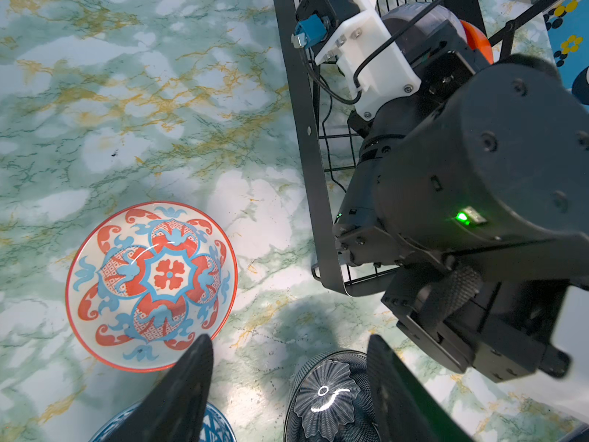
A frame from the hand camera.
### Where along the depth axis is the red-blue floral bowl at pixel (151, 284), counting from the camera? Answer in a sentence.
By my estimate, the red-blue floral bowl at pixel (151, 284) is 23.8 centimeters from the camera.

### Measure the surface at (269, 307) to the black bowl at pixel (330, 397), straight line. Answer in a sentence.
The real-world distance between the surface at (269, 307) and the black bowl at pixel (330, 397) is approximately 11.1 centimeters.

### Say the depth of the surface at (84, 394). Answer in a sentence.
The z-distance from the camera to the surface at (84, 394) is 21.9 centimeters.

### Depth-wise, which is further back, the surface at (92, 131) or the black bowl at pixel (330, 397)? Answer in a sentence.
In this photo, of the surface at (92, 131) and the black bowl at pixel (330, 397), the more distant one is the black bowl at pixel (330, 397).

